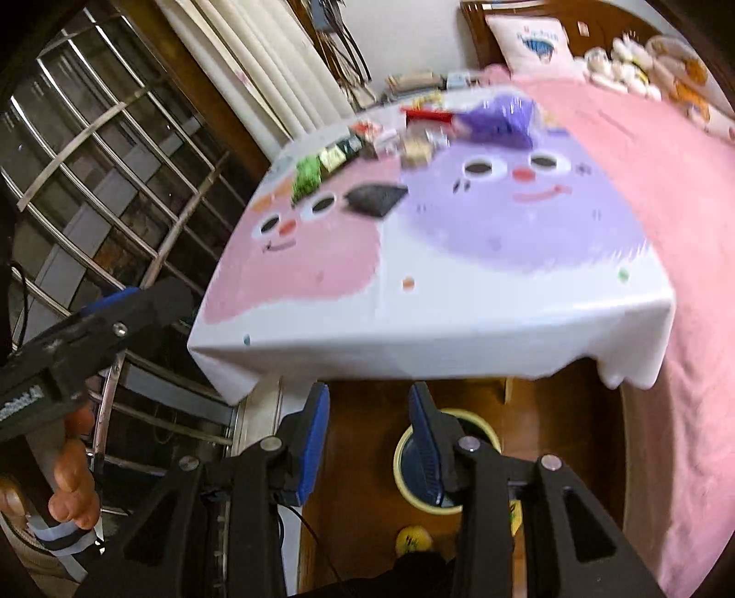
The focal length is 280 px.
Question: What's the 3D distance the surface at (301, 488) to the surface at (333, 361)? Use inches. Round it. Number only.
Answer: 10

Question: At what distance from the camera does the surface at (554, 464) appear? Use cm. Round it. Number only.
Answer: 6

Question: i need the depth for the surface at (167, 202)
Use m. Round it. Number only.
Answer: 0.56

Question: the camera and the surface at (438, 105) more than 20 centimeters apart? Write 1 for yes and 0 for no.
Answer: 1

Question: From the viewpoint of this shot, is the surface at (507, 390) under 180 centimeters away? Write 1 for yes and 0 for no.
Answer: 1

